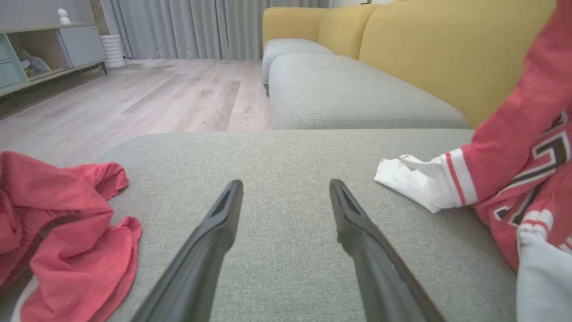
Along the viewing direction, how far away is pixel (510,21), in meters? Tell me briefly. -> The range from the camera to pixel (510,21) is 0.559 meters.
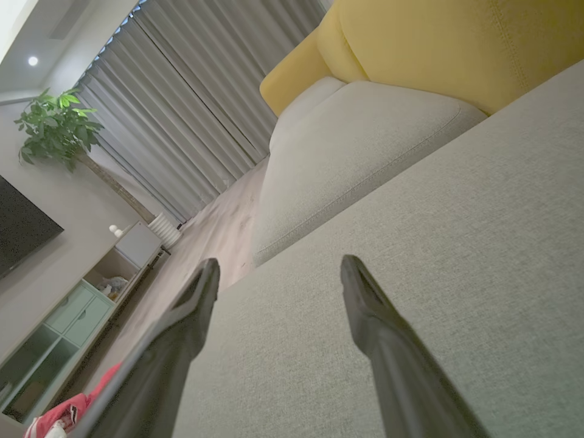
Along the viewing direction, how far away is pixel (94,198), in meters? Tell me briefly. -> The range from the camera to pixel (94,198) is 3.191 meters.
